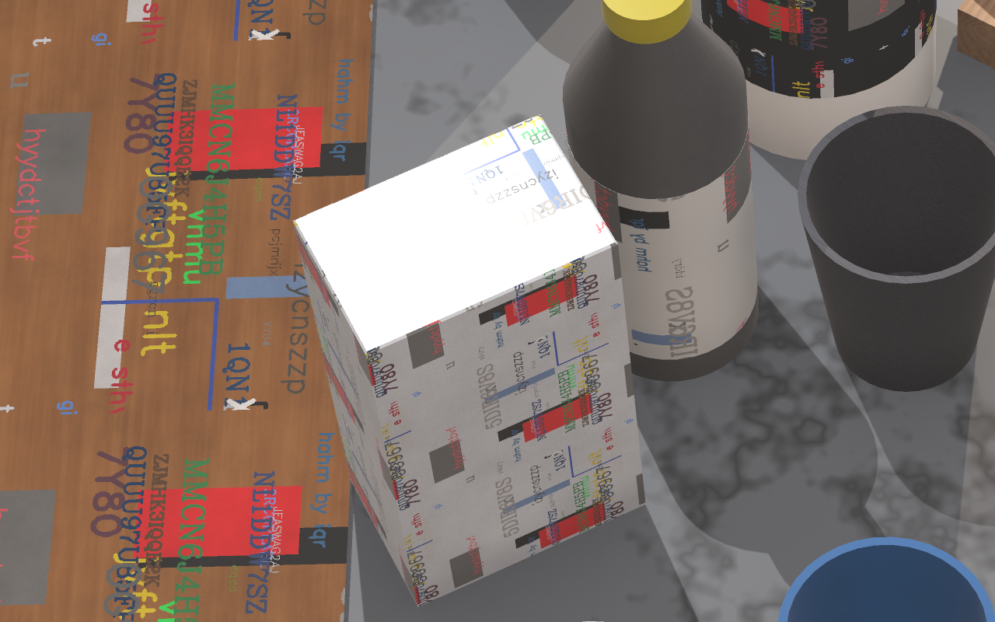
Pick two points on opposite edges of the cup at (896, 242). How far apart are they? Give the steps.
Real size: about 10.7 cm
Edges: (896, 106), (896, 390)
Size in the image = 390 - 106 = 284 px
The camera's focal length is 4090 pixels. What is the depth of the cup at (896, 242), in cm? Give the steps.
Depth = focal length * real size / size in the image = 4090 * 10.7 / 284 = 154.1 cm
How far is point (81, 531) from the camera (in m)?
2.236
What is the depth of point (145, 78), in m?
2.401
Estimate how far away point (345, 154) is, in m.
2.359
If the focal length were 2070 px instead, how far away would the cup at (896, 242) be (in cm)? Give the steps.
Depth = focal length * real size / size in the image = 2070 * 10.7 / 284 = 78.0 cm
